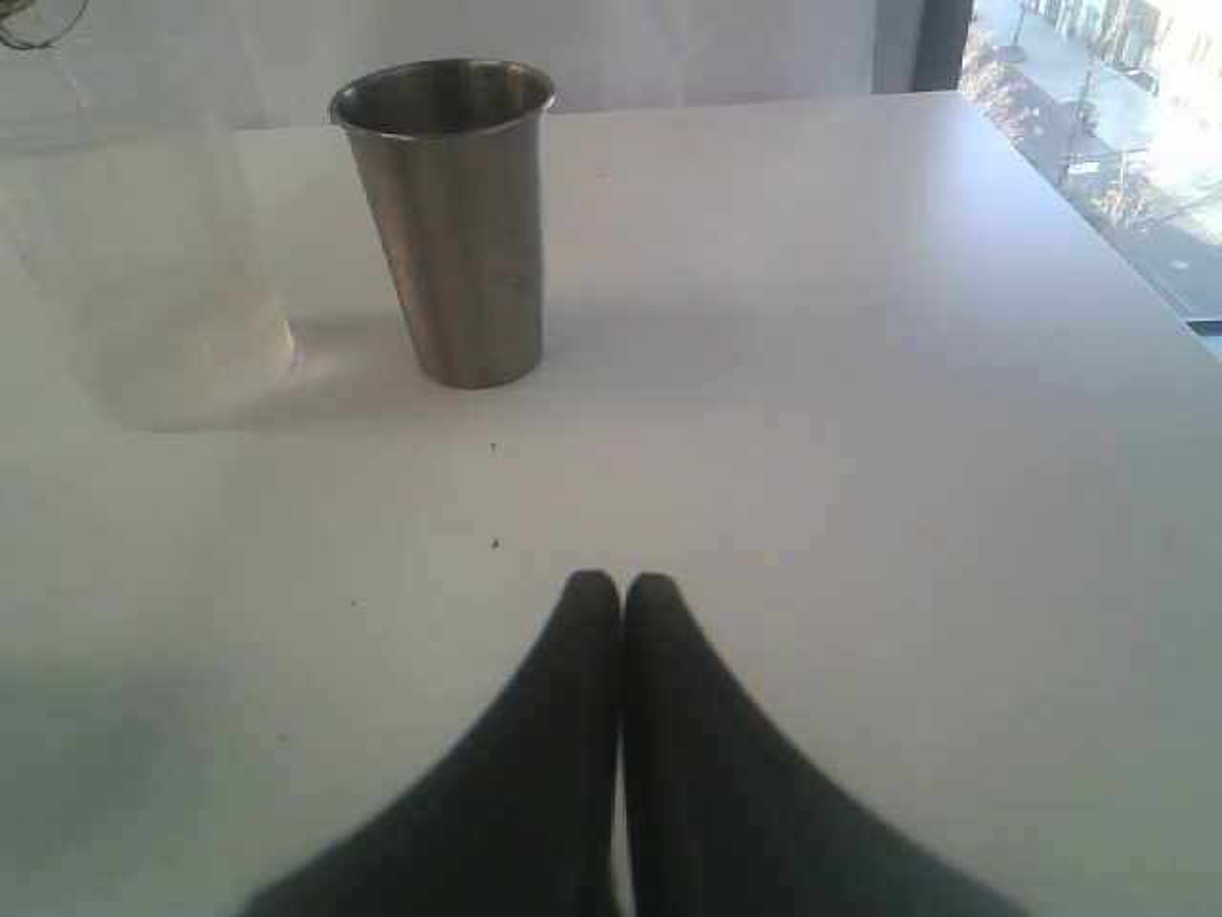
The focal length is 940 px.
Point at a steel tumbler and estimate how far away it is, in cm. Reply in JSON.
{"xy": [449, 218], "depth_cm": 36.7}
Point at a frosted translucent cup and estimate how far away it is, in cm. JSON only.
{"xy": [144, 268], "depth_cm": 37.6}
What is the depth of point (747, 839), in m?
0.06
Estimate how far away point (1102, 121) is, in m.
1.83
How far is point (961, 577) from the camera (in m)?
0.32
